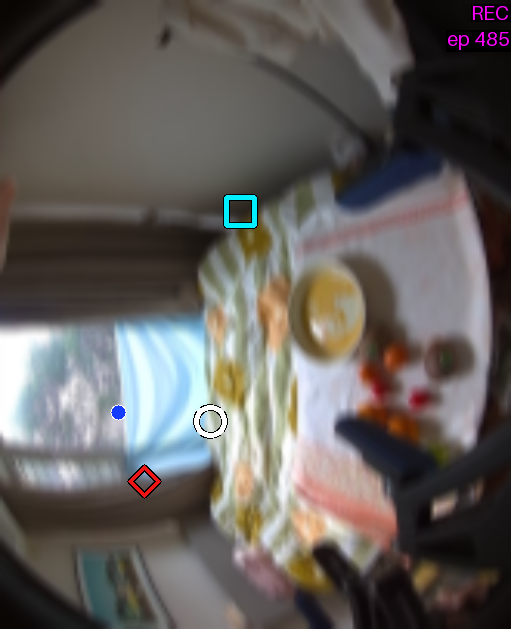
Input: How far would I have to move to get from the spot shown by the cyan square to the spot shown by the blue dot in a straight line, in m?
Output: Between the spot shown by the cyan square and the spot shown by the blue dot, the distance is 1.55 metres.
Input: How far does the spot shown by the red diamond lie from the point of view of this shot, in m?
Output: From the lens, the spot shown by the red diamond is about 1.20 metres away.
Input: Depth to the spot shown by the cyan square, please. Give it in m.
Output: The camera's distance to the spot shown by the cyan square comes out to 1.35 metres.
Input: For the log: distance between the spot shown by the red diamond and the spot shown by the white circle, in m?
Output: A string stretched from the spot shown by the red diamond to the spot shown by the white circle would measure 0.74 metres.
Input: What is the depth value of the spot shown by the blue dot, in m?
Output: From where the picture was taken, the spot shown by the blue dot is about 1.31 metres away.
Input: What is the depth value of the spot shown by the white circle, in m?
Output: In camera coordinates, the spot shown by the white circle has a depth of 1.30 metres.
